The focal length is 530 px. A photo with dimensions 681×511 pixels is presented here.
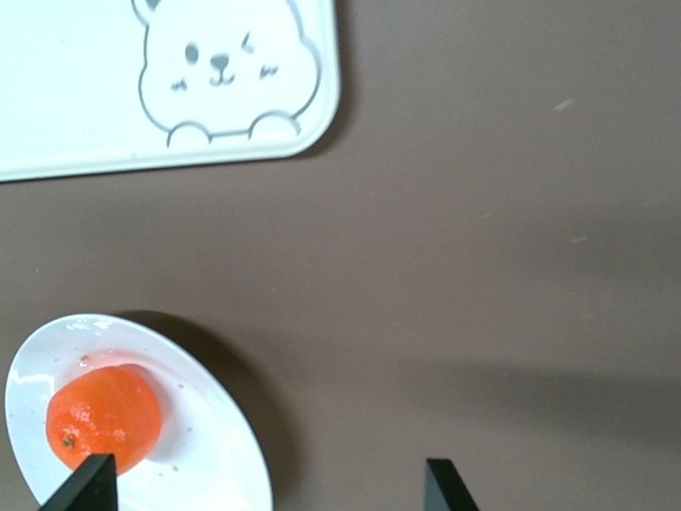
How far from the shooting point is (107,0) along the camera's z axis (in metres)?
0.30

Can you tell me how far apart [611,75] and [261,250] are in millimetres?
199

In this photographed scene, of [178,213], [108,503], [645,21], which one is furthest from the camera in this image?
[178,213]

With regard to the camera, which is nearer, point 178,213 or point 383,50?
point 383,50

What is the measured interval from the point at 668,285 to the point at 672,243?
0.066 ft

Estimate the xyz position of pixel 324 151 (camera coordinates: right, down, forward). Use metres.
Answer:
(-0.009, -0.057, 0.289)

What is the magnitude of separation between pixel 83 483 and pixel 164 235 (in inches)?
9.01

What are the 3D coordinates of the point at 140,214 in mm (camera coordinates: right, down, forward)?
(-132, -27, 337)

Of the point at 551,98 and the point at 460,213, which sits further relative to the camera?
the point at 460,213

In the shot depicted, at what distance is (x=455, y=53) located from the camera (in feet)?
0.84

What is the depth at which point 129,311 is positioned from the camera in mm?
361

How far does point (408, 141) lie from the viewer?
0.900ft

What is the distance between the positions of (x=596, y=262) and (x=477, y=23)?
0.13 meters

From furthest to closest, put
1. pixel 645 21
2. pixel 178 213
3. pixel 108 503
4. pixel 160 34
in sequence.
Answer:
pixel 178 213
pixel 160 34
pixel 645 21
pixel 108 503

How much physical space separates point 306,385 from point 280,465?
2.73 inches

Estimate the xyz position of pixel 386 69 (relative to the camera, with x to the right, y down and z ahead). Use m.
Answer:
(0.023, -0.093, 0.269)

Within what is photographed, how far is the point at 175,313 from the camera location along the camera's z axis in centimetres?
34.9

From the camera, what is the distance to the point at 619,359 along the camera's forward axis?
26.9 centimetres

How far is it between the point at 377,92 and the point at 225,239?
0.413 feet

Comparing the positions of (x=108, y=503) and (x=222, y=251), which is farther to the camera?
(x=222, y=251)

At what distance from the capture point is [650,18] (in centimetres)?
23.2

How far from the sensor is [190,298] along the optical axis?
1.122 feet

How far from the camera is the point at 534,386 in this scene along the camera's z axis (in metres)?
0.29
